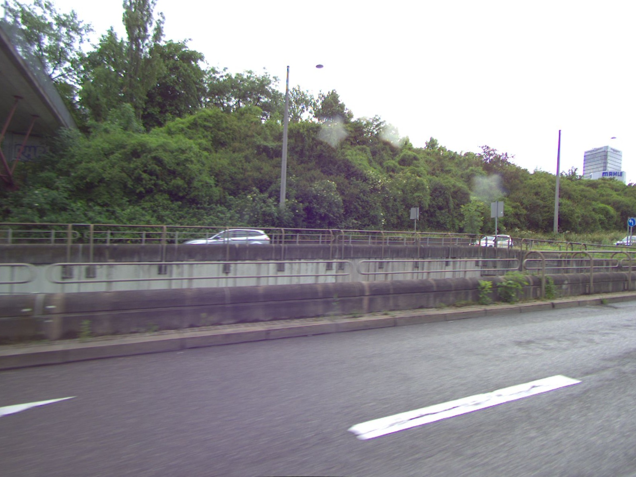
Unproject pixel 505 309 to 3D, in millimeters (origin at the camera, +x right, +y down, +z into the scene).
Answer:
(4250, 1551, 9044)

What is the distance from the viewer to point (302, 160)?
31.5 meters

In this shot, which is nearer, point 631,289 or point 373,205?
point 631,289

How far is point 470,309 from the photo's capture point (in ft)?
28.0

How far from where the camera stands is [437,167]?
151ft

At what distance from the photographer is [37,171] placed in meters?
20.8

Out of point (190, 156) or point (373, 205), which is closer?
point (190, 156)

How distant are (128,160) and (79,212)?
4186 mm

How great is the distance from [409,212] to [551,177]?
31.3m

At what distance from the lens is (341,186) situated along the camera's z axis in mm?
29750

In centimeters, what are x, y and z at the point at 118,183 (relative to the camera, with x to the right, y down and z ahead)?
(-1145, -306, 2210)

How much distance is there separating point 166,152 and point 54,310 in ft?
67.2

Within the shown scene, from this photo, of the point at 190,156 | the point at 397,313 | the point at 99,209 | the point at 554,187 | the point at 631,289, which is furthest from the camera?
the point at 554,187

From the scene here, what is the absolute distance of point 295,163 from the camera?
30124 mm

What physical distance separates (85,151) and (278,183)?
11.4m

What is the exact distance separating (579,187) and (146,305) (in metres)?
63.7

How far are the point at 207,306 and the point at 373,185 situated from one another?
2691cm

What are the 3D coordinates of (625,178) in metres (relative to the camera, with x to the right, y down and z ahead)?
(47.71, -8.95, 62.53)

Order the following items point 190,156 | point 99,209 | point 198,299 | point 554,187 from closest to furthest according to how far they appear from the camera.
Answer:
point 198,299 → point 99,209 → point 190,156 → point 554,187

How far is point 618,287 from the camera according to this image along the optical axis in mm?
12668

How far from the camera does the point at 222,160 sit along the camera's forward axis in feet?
84.8

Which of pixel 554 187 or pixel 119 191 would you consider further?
pixel 554 187

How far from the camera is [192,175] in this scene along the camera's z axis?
23.8m
